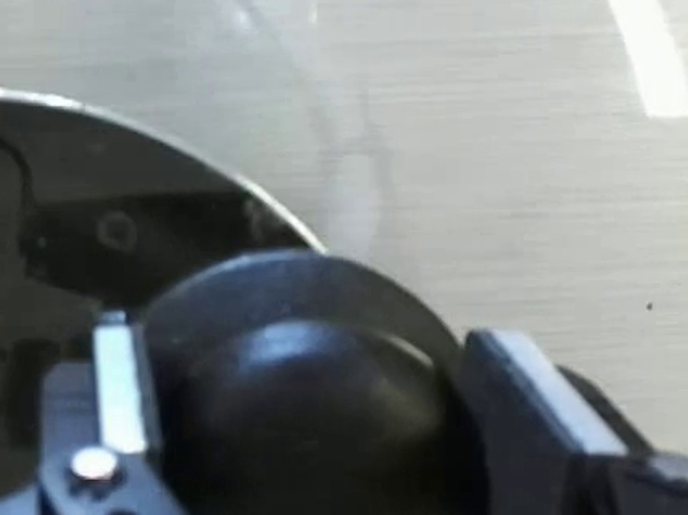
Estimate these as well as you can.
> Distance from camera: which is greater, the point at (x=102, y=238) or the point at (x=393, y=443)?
point at (x=102, y=238)
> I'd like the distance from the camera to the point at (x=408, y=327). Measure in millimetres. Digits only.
171
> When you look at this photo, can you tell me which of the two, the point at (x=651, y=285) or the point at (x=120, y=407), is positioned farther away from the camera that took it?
point at (x=651, y=285)
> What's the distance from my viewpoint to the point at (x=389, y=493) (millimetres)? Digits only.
159
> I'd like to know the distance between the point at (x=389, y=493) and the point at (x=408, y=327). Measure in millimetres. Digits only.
24
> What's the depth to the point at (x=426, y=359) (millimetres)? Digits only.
167
